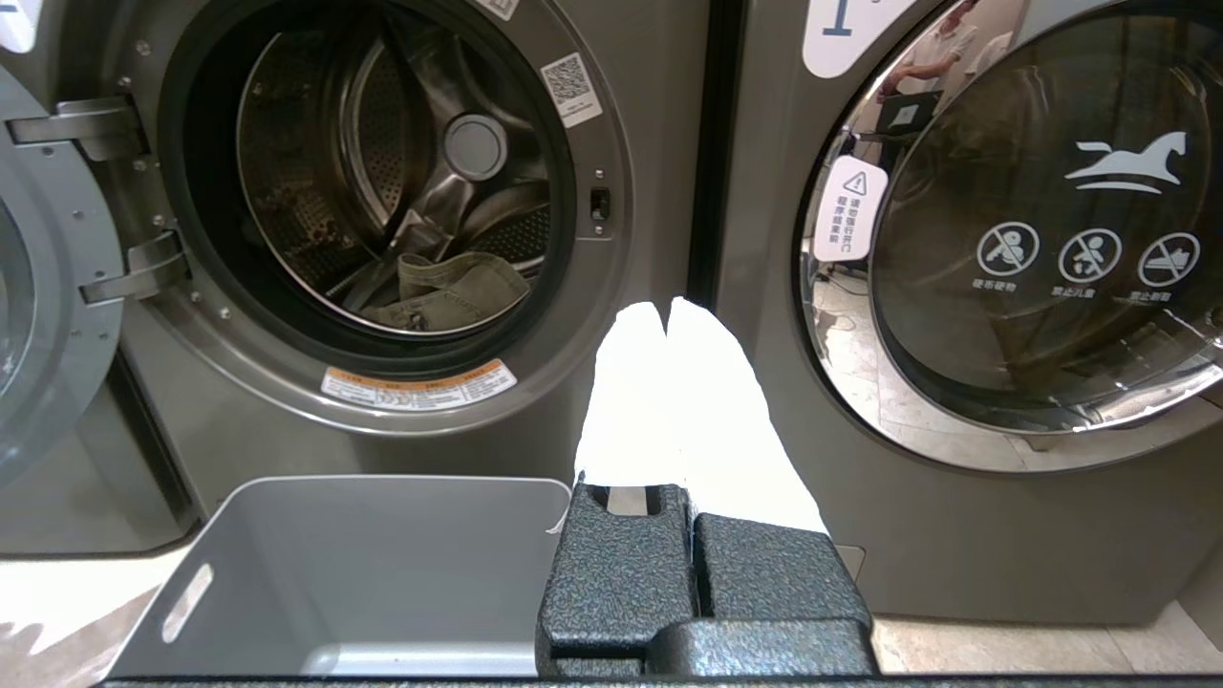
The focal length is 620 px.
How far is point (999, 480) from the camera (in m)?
0.751
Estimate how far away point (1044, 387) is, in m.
0.692
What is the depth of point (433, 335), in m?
0.857
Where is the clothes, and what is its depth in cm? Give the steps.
Position in the image: (449, 290)
Edge pixels: (444, 261), (447, 331)
Apparent span = sqrt((447 - 444)^2 + (331 - 261)^2) = 70 px
True span ≈ 10.0 cm
Depth = focal length * true span / apparent span = 620 * 10.0 / 70 = 88.6 cm
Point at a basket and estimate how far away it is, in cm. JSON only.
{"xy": [382, 545], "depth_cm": 74.9}
